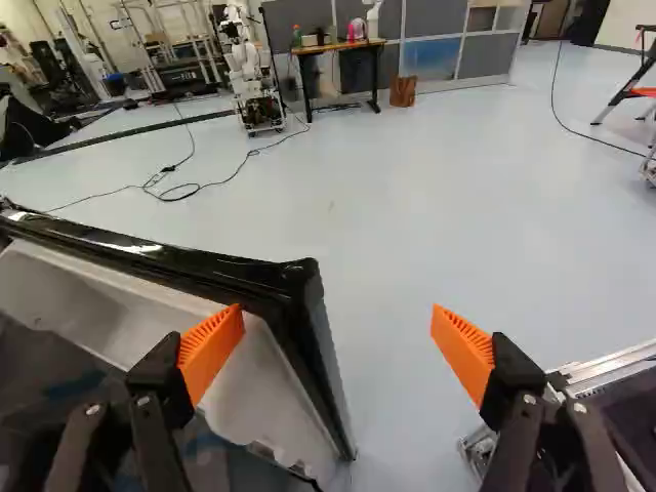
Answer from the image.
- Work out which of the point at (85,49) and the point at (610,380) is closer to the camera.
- The point at (610,380).
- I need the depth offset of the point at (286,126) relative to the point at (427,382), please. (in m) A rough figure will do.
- Roughly 2.2 m.
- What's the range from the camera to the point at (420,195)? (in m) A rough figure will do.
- Roughly 1.7 m.
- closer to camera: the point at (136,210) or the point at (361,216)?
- The point at (361,216).
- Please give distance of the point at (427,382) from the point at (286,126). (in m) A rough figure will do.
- Roughly 3.1 m.
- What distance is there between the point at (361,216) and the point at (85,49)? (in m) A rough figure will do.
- Roughly 7.9 m.
